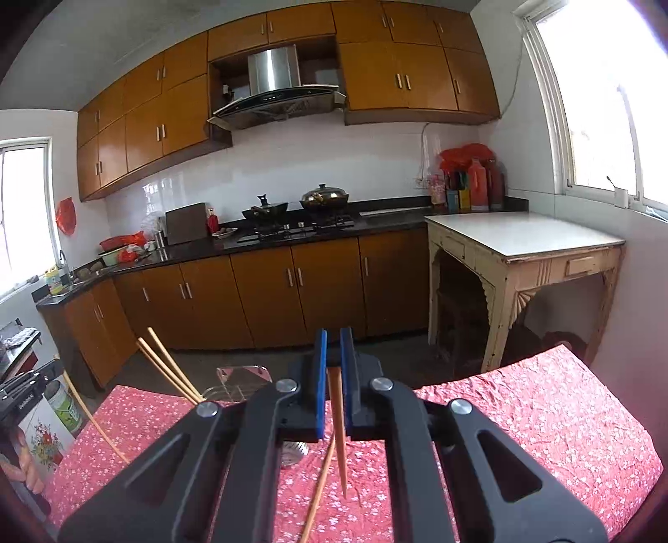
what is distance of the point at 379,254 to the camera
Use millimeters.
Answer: Its depth is about 1402 millimeters.
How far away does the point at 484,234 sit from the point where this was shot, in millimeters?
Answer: Estimated at 798 millimeters.
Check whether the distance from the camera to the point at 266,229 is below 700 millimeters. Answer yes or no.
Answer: No
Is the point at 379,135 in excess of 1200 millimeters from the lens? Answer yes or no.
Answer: Yes
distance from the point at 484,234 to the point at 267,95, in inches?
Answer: Estimated: 53.2 inches.
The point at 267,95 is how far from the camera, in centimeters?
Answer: About 120.3 centimeters from the camera.
